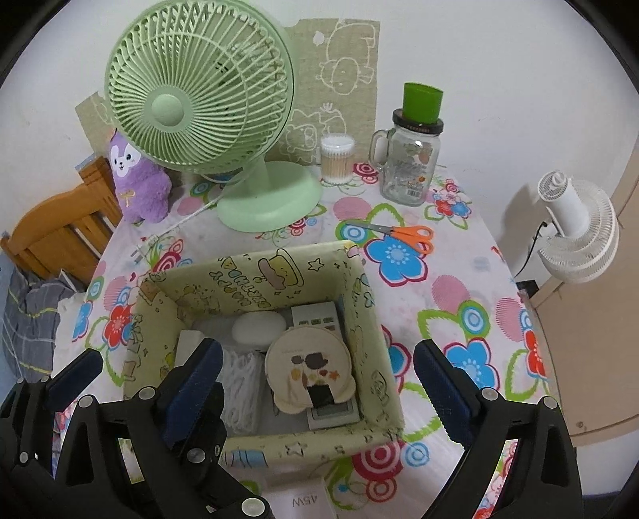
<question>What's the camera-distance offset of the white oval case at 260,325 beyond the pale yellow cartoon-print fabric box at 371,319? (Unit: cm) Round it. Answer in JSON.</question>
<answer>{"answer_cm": 8}</answer>
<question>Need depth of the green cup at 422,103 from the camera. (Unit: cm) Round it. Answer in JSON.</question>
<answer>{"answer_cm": 23}</answer>
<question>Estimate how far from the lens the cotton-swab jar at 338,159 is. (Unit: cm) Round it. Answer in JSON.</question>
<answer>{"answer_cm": 36}</answer>
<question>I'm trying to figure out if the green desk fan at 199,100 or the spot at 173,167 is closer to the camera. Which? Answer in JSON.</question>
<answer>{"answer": "green desk fan at 199,100"}</answer>
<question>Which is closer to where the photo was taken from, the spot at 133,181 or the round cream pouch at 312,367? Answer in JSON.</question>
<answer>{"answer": "round cream pouch at 312,367"}</answer>
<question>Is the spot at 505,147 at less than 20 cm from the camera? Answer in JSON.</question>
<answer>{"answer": false}</answer>
